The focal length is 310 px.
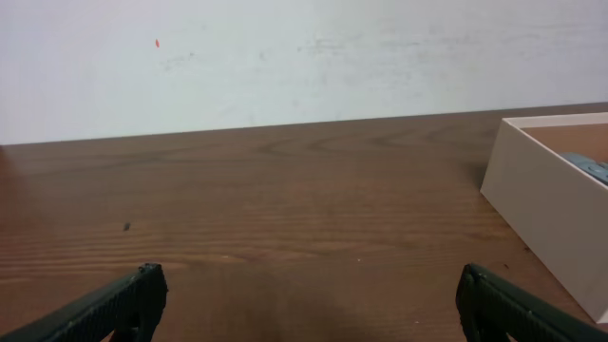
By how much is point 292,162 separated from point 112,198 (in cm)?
26.1

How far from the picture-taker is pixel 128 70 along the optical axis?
21.01 inches

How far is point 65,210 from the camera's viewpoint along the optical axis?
41.2 cm

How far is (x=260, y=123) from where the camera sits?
23.64 inches

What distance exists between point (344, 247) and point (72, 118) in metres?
0.57

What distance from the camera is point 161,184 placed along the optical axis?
1.490 ft

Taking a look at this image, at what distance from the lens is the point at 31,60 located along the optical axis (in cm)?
51.6

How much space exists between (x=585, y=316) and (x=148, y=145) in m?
0.63

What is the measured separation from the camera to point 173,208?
40.4 centimetres

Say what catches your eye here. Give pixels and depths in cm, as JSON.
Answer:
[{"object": "pale wall", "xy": [286, 57], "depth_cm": 53.8}]

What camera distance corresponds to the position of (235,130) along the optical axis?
0.60 meters

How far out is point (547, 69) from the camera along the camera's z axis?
0.57m

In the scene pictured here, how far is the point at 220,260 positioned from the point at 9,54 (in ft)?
1.74

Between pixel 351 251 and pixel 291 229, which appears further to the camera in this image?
pixel 291 229

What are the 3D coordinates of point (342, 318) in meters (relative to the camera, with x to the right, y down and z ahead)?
(0.030, 0.125, 0.261)

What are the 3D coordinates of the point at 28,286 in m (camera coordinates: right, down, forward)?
(-0.279, 0.115, 0.307)

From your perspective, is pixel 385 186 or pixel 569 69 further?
pixel 569 69

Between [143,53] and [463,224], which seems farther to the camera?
[143,53]
